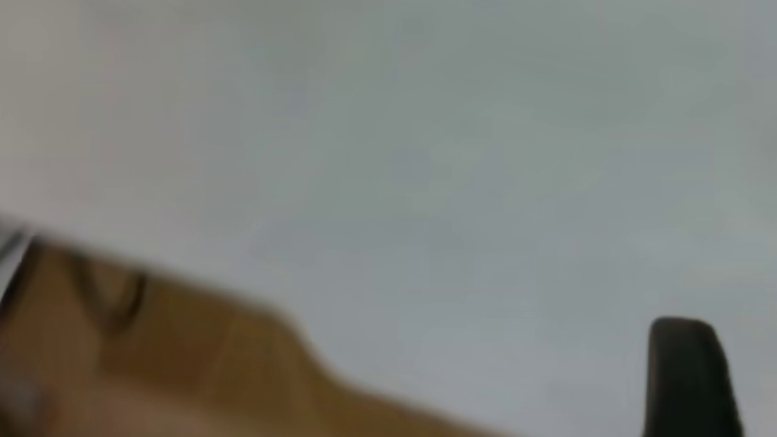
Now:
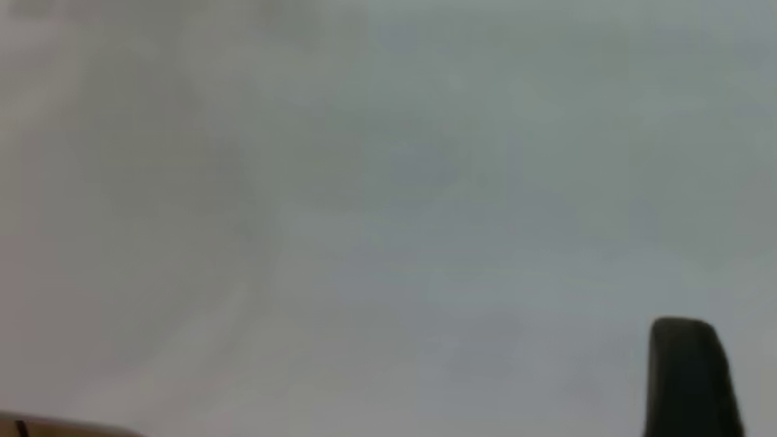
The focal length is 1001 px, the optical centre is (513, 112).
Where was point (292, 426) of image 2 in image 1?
[413, 321]
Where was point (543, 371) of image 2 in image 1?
[644, 316]
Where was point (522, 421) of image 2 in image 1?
[618, 356]
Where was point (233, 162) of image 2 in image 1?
[388, 72]
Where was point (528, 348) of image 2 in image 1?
[633, 292]
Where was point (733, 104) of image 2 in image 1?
out of view
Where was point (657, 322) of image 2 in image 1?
on the gripper
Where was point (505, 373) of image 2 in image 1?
[609, 311]
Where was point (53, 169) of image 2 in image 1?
[229, 51]
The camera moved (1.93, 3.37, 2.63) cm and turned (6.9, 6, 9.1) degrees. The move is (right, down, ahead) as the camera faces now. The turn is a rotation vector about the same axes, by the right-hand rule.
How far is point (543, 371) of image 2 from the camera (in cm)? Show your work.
Match in image 1: (644, 316)
Lens distortion: small
Without the rotation = (644, 316) rotated by (-6.9, -6, -9.1) degrees = (582, 426)
Disparity in y = 426 - 371 = 55 px
Pixels from centre = 426 - 112 = 314 px
Depth = (focal length · move down - pixels from centre · move ahead) / disparity = (1001 · 3.37 - 314 · 2.63) / 55 = (3373.37 - 825.82) / 55 = 2547.55 / 55 = 46.3 cm
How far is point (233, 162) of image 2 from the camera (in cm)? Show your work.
Match in image 1: (388, 72)
Lens distortion: small
Without the rotation = (388, 72) rotated by (-6.9, -6, -9.1) degrees = (284, 222)
Disparity in y = 222 - 162 = 60 px
Pixels from centre = 222 - 112 = 110 px
Depth = (focal length · move down - pixels from centre · move ahead) / disparity = (1001 · 3.37 - 110 · 2.63) / 60 = (3373.37 - 289.3) / 60 = 3084.07 / 60 = 51.4 cm
